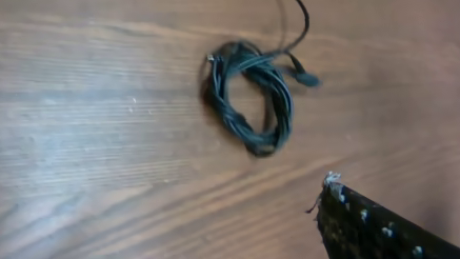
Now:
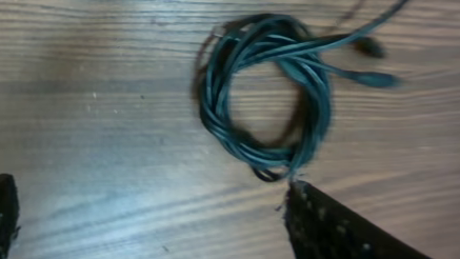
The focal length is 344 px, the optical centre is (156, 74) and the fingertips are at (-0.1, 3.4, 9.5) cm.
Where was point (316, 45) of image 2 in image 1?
[270, 59]
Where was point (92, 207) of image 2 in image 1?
[139, 201]
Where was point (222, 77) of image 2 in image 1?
[222, 76]
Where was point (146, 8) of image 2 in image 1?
[162, 42]
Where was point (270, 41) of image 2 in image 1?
[244, 56]
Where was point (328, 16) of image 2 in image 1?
[267, 50]
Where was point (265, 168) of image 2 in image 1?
[262, 151]
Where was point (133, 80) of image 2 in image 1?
[160, 90]
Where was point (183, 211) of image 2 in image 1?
[211, 199]
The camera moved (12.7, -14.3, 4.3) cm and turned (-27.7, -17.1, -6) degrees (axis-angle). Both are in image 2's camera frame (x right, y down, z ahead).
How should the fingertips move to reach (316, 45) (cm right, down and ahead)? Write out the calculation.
Same point in image 1: (270, 59)
Lens distortion: small
With the camera's turn undone = (270, 59) rotated by (27.7, 17.1, 6) degrees = (447, -124)
Disparity in y = -124 − 45 = -169 px
Pixels from centre = -124 − 74 = -198 px
Depth = (focal length × move down − pixels from centre × move ahead) ÷ disparity = (344 × (-14.3) − (-198) × 4.3) ÷ (-169) = (-4919.2 − (-851.4)) ÷ (-169) = -4067.8 ÷ (-169) = 24.1 cm
Right of the camera = (x − centre x) × depth ÷ focal length = (316 − 156) × 24.1 ÷ 344 = 11.2 cm
Down from the camera = (y − centre y) × depth ÷ focal length = (45 − 74) × 24.1 ÷ 344 = -2.0 cm
From the fingertips = (right, down, depth) − fingertips = (11.2, -2.0, 24.1) − (-0.1, 3.4, 9.5) = (11.3, -5.4, 14.6) cm
Between the fingers? no
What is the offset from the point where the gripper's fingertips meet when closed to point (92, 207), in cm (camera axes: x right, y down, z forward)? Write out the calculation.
Same point in image 1: (139, 201)
Lens distortion: small
With the camera's turn undone = (139, 201) rotated by (27.7, 17.1, 6) degrees = (239, 32)
Disparity in y = 32 − 207 = -175 px
Pixels from centre = 32 − 74 = -42 px
Depth = (focal length × move down − pixels from centre × move ahead) ÷ disparity = (344 × (-14.3) − (-42) × 4.3) ÷ (-175) = (-4919.2 − (-180.6)) ÷ (-175) = -4738.6 ÷ (-175) = 27.1 cm
Right of the camera = (x − centre x) × depth ÷ focal length = (92 − 156) × 27.1 ÷ 344 = -5.0 cm
Down from the camera = (y − centre y) × depth ÷ focal length = (207 − 74) × 27.1 ÷ 344 = 10.5 cm
From the fingertips = (right, down, depth) − fingertips = (-5.0, 10.5, 27.1) − (-0.1, 3.4, 9.5) = (-4.9, 7.1, 17.6) cm
Between the fingers? no
